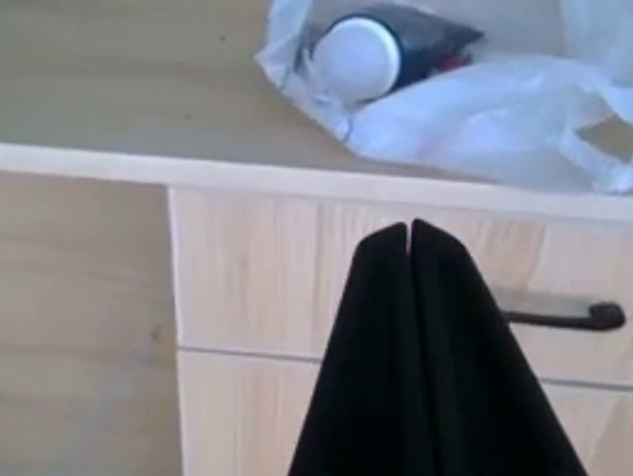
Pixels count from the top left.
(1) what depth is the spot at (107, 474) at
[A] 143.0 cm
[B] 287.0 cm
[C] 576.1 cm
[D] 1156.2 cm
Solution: [A]
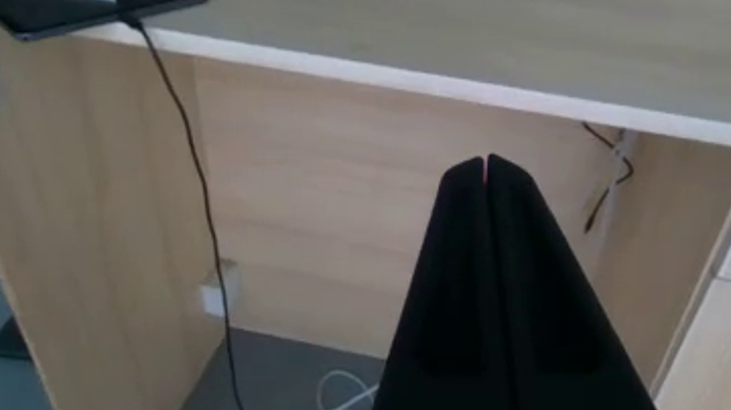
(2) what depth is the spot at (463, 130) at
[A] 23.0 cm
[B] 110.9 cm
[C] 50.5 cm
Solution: [B]
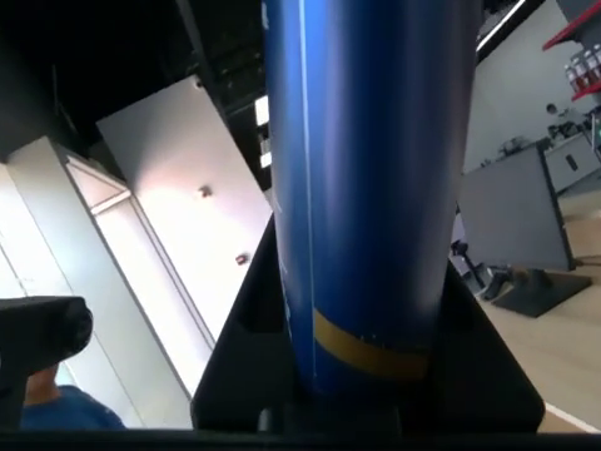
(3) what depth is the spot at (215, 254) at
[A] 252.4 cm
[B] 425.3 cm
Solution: [B]
